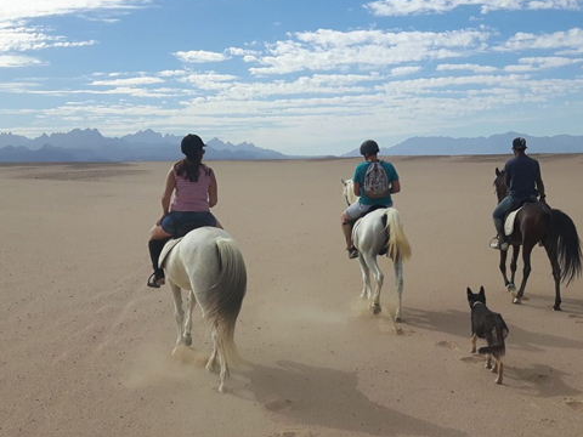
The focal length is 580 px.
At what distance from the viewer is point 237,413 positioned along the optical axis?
5128 mm

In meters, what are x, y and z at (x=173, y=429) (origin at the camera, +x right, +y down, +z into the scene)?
(-0.98, 1.75, 4.88)

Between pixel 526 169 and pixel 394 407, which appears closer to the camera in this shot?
pixel 394 407

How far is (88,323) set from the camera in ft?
25.5

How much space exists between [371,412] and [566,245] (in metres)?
4.49

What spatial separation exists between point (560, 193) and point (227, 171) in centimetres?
3057

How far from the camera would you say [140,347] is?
6.86 meters

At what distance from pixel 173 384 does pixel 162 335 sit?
5.25 ft

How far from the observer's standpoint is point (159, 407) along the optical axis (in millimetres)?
5298

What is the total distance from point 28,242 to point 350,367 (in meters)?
10.1

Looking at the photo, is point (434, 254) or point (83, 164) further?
point (83, 164)

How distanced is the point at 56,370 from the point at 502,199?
23.6ft

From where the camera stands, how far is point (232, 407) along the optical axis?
5.25m

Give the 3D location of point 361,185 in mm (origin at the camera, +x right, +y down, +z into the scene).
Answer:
(1019, -486, 8405)

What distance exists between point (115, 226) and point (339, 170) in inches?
1232

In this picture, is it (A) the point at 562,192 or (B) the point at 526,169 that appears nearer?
(B) the point at 526,169

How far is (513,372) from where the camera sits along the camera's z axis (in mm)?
5849

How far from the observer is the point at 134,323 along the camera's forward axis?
778cm

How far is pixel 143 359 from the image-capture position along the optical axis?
21.2 ft

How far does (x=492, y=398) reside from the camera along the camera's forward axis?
17.2 ft

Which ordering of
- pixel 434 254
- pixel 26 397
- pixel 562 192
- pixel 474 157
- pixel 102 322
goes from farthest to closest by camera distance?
pixel 474 157 > pixel 562 192 > pixel 434 254 > pixel 102 322 > pixel 26 397

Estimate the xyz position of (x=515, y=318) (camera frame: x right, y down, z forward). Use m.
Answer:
(3.02, 1.35, 7.69)

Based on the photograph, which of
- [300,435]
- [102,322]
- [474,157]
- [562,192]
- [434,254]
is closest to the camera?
[300,435]
